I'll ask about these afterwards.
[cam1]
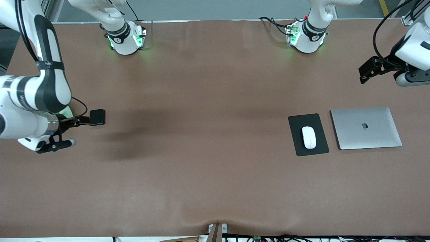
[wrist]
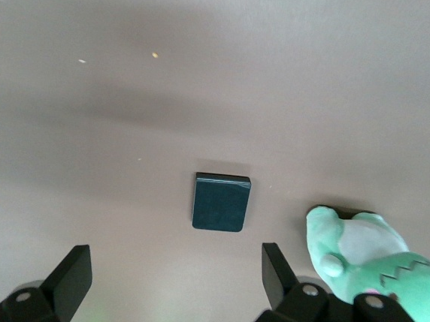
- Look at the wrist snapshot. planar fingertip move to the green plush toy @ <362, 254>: right 7.4 inches and down 2.9 inches
